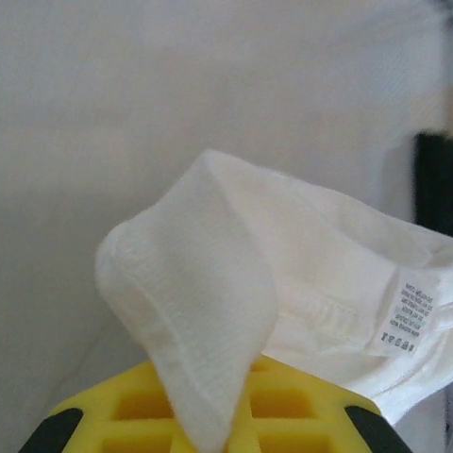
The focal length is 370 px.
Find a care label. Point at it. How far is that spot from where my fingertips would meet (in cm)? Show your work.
Where the fingertips would meet: pixel (212, 367), depth ~ 9.3 cm
Care label: pixel (399, 334), depth ~ 12.1 cm
Ahead = object depth - fingertip depth = 12.1 - 9.3 = 2.8 cm
Right of the fingertips ~ 6.2 cm
Down from the fingertips ~ 0.0 cm
Distance = sqrt(ahead**2 + right**2 + down**2) = sqrt(2.8**2 + 6.2**2 + 0.0**2) = 6.8 cm
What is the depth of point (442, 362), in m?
0.17
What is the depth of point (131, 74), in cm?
15.6
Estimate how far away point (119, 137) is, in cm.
15.2
